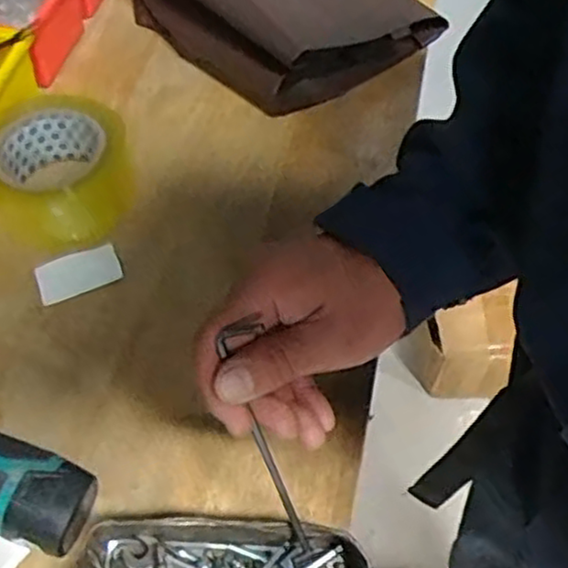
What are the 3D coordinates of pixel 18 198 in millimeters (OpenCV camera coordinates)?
(-198, -64, 515)

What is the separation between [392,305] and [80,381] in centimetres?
24.7

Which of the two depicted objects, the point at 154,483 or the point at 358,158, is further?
the point at 358,158

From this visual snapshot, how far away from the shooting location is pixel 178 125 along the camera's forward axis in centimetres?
61.7

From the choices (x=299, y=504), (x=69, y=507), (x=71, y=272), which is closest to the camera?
(x=69, y=507)

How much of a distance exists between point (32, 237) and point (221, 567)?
286 millimetres

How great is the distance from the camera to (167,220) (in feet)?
1.847

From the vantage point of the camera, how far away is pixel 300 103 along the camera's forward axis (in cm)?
63.7

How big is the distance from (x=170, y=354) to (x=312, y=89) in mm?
286

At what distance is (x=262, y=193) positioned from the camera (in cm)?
58.7

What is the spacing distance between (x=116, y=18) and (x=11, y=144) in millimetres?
220

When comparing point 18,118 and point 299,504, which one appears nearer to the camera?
point 299,504

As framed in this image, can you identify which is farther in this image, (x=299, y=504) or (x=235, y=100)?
(x=235, y=100)

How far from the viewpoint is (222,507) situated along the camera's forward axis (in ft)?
1.465

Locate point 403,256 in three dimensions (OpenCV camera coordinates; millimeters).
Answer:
(61, -14, 363)

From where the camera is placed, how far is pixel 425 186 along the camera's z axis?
1.225 ft

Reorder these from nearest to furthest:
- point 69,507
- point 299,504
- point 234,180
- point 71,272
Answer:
point 69,507, point 299,504, point 71,272, point 234,180

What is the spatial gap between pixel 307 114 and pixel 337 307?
33.1cm

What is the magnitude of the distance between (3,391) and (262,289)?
237mm

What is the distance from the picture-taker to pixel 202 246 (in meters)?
0.561

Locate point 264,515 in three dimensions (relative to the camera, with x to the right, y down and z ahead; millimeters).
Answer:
(-13, 145, 441)

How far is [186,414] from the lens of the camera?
472 mm

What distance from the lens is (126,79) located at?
0.646 meters
